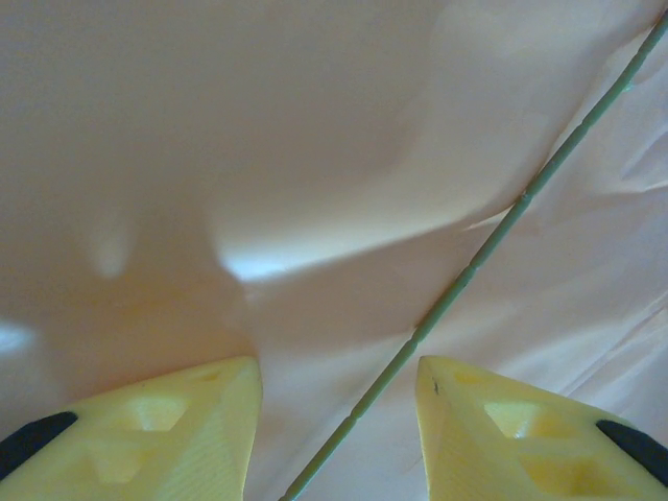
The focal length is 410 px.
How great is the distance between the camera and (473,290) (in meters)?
0.122

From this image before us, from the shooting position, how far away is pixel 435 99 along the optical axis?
88mm

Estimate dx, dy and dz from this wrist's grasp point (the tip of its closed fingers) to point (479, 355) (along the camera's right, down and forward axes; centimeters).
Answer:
(4.9, 0.7, 4.4)

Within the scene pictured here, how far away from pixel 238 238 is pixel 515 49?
7.7 cm

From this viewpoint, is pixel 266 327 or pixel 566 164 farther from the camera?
pixel 566 164

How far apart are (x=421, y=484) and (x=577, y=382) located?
0.099m

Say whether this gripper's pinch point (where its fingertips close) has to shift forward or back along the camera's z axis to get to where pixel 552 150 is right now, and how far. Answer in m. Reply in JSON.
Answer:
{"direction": "forward", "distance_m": 0.022}

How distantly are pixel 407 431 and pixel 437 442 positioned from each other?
64 millimetres

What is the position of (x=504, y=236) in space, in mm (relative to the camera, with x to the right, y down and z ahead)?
(51, -4, 120)

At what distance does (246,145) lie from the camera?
7.1 cm

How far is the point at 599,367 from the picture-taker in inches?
8.14

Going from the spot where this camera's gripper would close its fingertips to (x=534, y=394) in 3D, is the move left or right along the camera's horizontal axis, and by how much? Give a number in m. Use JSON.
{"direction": "right", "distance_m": 0.035}

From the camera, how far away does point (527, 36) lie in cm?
9.5

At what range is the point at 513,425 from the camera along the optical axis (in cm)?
7.3

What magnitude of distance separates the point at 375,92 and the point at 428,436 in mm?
70

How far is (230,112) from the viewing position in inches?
2.67

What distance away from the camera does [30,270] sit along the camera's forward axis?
0.062 m

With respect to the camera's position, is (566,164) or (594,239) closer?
(566,164)

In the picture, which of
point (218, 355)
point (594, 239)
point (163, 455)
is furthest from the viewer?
point (594, 239)

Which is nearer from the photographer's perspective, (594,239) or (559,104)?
(559,104)

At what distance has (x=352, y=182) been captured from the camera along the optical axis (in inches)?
3.35

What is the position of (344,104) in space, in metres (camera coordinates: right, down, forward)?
(0.002, -0.027, 0.077)

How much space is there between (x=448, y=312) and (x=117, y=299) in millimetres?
87

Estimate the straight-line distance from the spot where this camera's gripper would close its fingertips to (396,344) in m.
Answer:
0.024

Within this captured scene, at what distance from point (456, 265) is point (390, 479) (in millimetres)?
82

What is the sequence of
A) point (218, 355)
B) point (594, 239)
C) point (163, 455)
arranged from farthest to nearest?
1. point (594, 239)
2. point (218, 355)
3. point (163, 455)

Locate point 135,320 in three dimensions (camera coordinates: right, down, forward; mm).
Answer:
(-36, 13, 74)
